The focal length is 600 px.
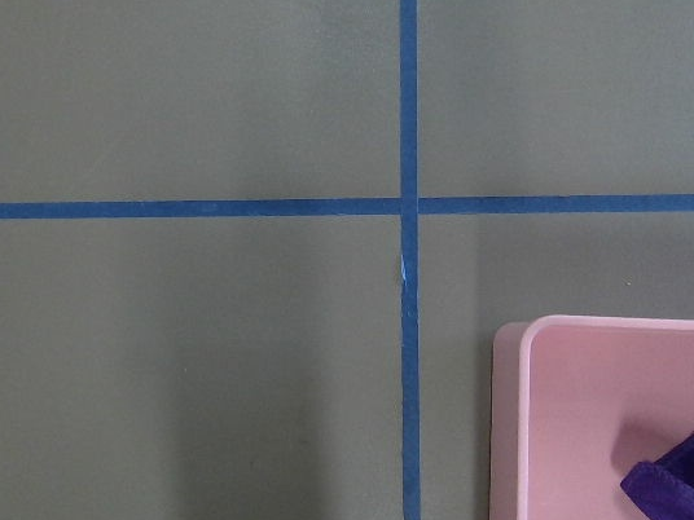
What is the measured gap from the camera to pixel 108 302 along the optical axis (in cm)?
36.4

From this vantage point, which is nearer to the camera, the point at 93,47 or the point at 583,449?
the point at 583,449

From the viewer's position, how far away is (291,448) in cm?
35.6

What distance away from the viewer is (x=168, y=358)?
361mm

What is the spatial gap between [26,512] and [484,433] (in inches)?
10.99

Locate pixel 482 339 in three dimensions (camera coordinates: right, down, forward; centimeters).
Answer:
(8.0, 4.7, 35.3)

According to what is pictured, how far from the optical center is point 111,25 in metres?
0.37

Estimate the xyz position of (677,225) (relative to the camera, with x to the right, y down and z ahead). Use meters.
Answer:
(0.193, -0.020, 0.351)

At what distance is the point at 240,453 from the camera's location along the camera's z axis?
358 mm

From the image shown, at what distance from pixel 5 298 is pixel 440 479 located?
28.5 centimetres

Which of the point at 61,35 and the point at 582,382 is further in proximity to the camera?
the point at 61,35

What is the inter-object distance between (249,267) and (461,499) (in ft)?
0.61

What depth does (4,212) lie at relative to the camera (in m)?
0.37

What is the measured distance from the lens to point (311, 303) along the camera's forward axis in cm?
35.9

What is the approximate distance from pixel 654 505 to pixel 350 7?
1.075 ft

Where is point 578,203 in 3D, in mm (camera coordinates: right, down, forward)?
(136, -33, 354)

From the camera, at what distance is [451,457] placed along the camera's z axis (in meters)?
0.35

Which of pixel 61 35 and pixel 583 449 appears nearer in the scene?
pixel 583 449

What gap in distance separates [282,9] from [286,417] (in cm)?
24.7

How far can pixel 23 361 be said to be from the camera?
365 millimetres

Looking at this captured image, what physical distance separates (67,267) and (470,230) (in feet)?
0.81
